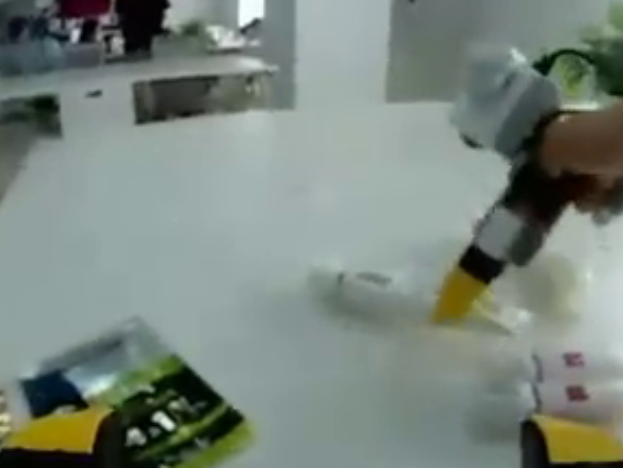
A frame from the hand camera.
Question: How far into the scene is the spot at (x=395, y=368), counting from the camera? Answer in cm.
Answer: 31.7 cm

Question: Work out how far the spot at (x=417, y=412) is from the camera's viewpoint. Answer in cm.
Answer: 27.8 cm

Question: Can you tell if the spot at (x=242, y=14) is more than 300 cm away from the camera? Return a boolean.
Answer: True

Question: Depth reading at the spot at (x=164, y=423)? Answer in cm.
Answer: 26.5 cm

Question: checking depth order, the spot at (x=11, y=212) or the spot at (x=35, y=5) nearer the camera?
Answer: The spot at (x=11, y=212)

Question: depth from camera for the spot at (x=234, y=382)
Answer in cm.
Answer: 30.5 cm

Question: Determine the distance from the spot at (x=164, y=423) to the spot at (x=242, y=14). Answer in cm.
Answer: 539.0 cm

